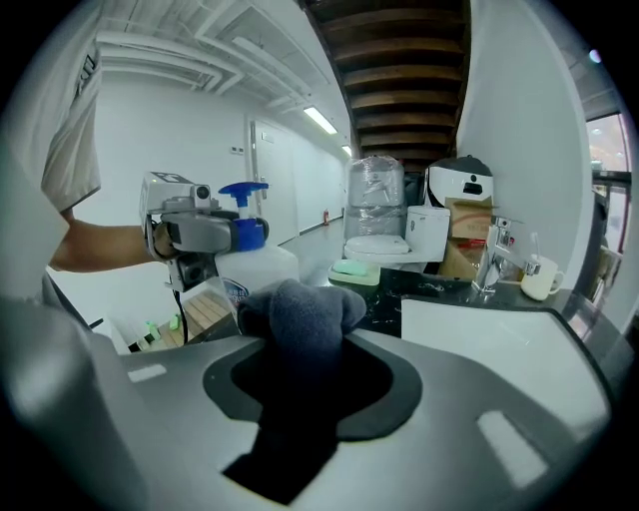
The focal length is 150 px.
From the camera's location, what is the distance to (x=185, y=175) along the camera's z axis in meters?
1.14

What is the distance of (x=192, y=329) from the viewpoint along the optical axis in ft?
3.21

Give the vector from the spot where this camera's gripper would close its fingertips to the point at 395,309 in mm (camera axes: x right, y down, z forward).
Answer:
(149, 53, 140)

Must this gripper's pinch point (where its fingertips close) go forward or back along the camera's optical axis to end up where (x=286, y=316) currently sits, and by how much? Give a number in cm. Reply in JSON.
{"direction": "back", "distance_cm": 3.0}

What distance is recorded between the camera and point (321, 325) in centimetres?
7.6

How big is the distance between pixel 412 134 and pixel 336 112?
1868 millimetres

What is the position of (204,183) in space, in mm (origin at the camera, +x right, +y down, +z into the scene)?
(-1247, -755, 1337)

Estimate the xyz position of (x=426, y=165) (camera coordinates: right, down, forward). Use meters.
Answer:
(1.586, -1.264, 1.731)

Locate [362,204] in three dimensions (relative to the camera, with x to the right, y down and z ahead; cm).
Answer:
(39.6, -42.0, 126.1)

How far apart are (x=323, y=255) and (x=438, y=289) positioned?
2.11m

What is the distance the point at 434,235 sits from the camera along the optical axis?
77.1cm

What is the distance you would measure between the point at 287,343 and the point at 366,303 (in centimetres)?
22.9

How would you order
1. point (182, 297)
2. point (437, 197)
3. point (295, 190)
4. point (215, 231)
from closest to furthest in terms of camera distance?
point (215, 231) → point (437, 197) → point (182, 297) → point (295, 190)

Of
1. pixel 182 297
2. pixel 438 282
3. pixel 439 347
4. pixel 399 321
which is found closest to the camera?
pixel 439 347

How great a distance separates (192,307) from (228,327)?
1.58m

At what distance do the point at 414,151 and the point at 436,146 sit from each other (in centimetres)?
30.9

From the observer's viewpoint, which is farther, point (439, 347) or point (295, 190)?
point (295, 190)

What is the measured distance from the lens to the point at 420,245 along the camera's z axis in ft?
2.73

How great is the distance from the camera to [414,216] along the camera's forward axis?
0.89 metres

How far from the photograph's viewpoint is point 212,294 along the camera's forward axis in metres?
1.44

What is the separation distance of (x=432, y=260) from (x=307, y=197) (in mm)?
2818

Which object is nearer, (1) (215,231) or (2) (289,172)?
(1) (215,231)

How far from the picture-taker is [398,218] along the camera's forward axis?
117.1cm

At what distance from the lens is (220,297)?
1.40 m

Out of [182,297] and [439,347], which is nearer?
[439,347]

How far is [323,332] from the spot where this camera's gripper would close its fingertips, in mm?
34

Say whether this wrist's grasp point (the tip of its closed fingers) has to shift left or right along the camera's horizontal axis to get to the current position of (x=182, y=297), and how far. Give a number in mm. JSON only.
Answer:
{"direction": "left", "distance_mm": 1513}
